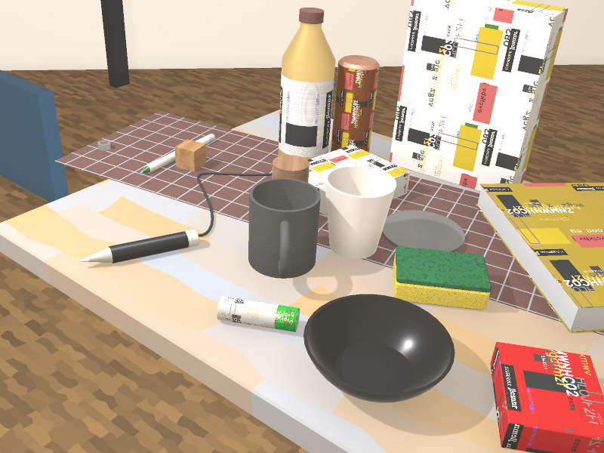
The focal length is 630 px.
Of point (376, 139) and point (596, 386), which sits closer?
point (596, 386)

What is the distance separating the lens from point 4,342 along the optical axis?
1.767 m

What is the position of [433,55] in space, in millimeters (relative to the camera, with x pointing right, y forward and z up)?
(160, 766, 207)

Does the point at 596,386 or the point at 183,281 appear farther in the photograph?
the point at 183,281

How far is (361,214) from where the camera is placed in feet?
2.031

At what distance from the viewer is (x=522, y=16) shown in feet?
2.275

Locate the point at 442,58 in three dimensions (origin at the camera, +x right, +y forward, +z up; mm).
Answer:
(170, 761, 202)

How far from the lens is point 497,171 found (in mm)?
783

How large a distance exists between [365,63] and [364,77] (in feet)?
0.059

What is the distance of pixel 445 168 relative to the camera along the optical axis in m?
0.820

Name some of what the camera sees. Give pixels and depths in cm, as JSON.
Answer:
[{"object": "bottle", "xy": [306, 89], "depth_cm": 78.1}, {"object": "coaster", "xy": [423, 231], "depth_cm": 70.4}, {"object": "sponge", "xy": [441, 278], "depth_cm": 58.7}, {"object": "bowl", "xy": [378, 347], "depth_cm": 53.6}]

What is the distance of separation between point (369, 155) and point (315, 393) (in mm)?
392

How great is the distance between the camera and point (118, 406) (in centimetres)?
159.1

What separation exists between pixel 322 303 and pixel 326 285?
29mm

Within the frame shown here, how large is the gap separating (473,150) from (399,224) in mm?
158

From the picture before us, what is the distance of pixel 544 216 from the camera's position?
69.7 centimetres

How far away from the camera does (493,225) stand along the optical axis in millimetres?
728
